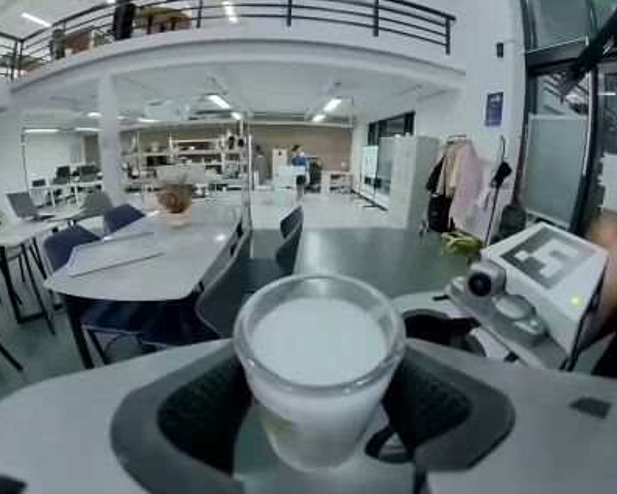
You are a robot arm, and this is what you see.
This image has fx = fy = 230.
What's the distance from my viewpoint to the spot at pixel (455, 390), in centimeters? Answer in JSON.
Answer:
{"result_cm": 6.6}
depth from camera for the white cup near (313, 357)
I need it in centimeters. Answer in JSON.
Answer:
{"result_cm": 6.7}
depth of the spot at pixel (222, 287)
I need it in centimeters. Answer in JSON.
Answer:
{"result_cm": 75.9}
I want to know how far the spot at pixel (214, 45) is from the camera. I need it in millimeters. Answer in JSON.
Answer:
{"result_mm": 2336}
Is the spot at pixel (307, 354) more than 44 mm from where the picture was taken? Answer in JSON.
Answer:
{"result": true}
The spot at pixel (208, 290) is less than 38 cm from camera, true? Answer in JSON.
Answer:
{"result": false}
